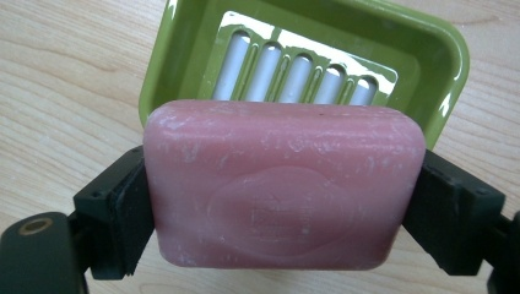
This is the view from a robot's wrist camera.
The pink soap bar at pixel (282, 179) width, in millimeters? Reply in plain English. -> The span of the pink soap bar at pixel (282, 179) from edge to edge is 47 millimeters.
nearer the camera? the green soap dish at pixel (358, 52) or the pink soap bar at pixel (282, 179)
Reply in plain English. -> Of the green soap dish at pixel (358, 52) and the pink soap bar at pixel (282, 179), the camera is closer to the pink soap bar.
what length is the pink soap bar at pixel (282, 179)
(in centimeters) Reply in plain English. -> The longest visible dimension of the pink soap bar at pixel (282, 179) is 7.1 centimeters.
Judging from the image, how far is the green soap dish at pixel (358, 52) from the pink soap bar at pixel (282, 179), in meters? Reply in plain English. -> As the crow flies, the green soap dish at pixel (358, 52) to the pink soap bar at pixel (282, 179) is 0.088 meters.
